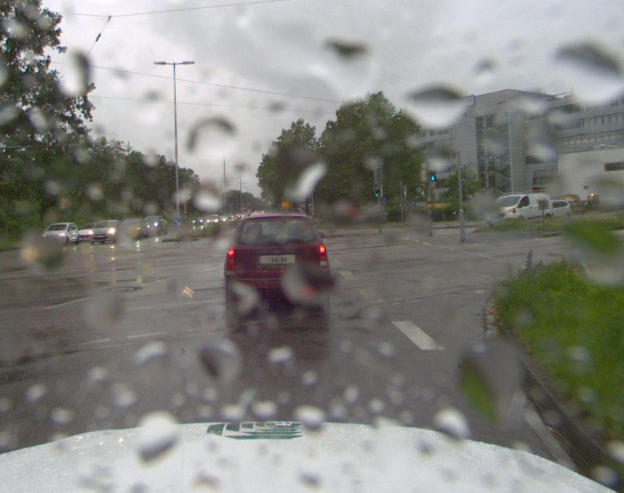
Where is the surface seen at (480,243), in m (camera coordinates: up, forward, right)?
(0.17, 22.00, 6.03)

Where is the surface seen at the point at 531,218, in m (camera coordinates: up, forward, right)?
(1.74, 35.59, 12.66)

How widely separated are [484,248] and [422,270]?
589 centimetres

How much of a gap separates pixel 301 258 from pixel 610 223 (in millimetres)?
25681

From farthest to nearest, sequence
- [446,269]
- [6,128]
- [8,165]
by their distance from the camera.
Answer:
[6,128] → [8,165] → [446,269]

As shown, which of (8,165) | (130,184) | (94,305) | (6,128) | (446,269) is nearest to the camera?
(94,305)

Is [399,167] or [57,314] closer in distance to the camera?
[57,314]

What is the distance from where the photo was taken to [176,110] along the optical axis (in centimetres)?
3240

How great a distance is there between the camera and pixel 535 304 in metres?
7.13

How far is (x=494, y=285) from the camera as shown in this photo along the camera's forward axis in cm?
797

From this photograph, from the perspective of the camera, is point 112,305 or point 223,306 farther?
point 112,305

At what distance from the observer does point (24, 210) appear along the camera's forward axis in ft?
185

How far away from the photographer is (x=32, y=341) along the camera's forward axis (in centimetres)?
690

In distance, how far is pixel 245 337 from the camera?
8199 mm

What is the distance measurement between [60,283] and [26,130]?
4083 cm

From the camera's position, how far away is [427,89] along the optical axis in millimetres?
27036

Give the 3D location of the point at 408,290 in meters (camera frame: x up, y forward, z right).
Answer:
(-0.74, 10.51, 1.64)

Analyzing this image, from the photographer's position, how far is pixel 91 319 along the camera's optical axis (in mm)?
8261

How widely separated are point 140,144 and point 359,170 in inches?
1571

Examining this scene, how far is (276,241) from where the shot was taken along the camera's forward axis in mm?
8323

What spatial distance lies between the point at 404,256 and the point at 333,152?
59938 millimetres

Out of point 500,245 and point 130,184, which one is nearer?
point 500,245

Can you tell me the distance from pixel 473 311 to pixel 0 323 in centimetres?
682
